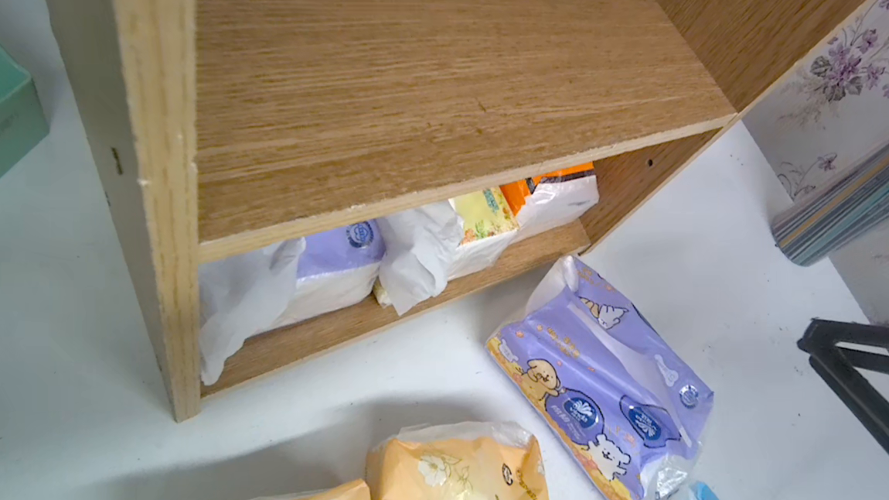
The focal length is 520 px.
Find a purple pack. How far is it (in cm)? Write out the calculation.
Position in the image: (584, 357)
Edge pixels: (555, 431), (659, 336)
Apparent span = √((659 − 555)² + (431 − 336)²) = 141 px
True span ≈ 9.5 cm
Distance = focal length × true span ÷ apparent span = 520 × 9.5 ÷ 141 = 35.0 cm
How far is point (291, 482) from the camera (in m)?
0.283
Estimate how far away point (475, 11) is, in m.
0.252
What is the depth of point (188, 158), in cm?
11.1
